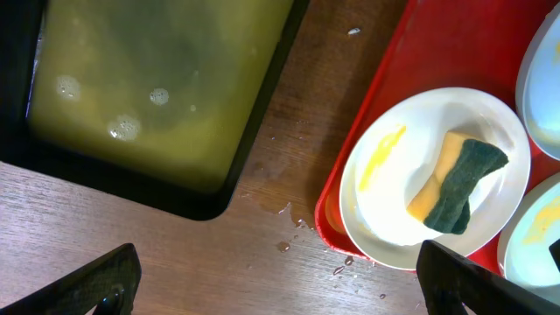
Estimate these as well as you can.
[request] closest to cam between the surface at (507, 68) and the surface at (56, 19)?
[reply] The closer one is the surface at (56, 19).
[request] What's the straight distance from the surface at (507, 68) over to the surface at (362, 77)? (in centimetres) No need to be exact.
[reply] roughly 14 cm
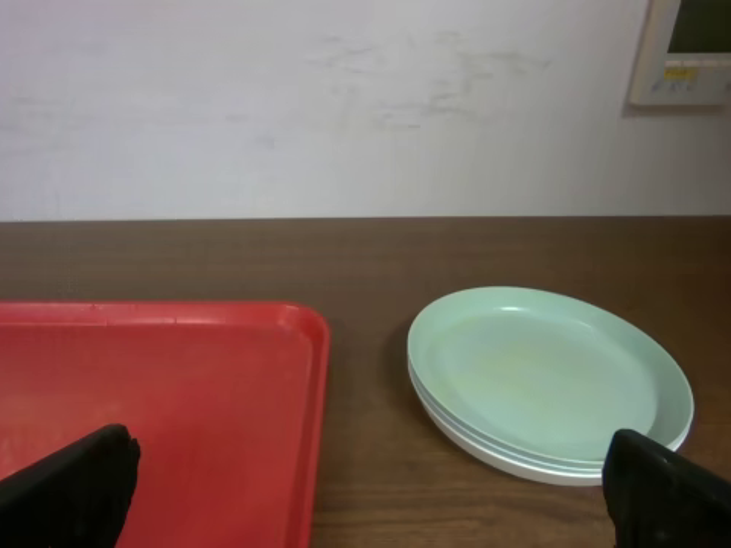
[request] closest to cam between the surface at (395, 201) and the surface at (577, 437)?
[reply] The closer one is the surface at (577, 437).
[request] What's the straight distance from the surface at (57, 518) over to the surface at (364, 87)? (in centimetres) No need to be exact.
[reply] roughly 53 cm
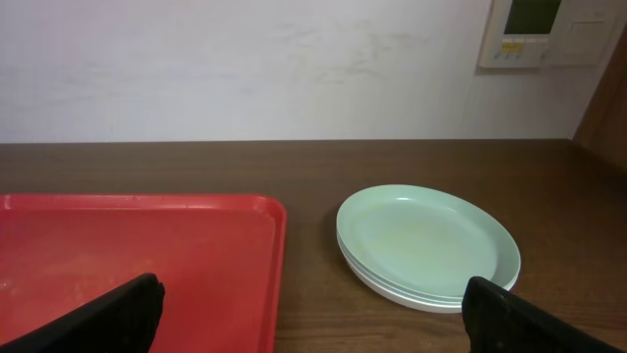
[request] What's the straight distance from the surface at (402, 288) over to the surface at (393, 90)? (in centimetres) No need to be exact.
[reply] roughly 40 cm
